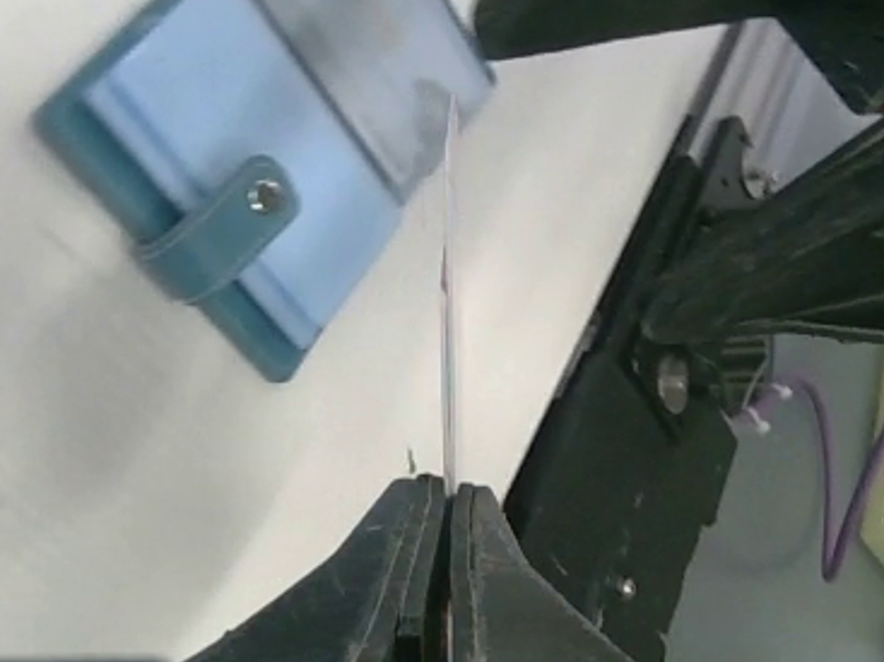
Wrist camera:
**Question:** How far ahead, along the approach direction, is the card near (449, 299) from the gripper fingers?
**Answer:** The approach-axis offset between the TCP and the card near (449, 299) is 16.1 centimetres.

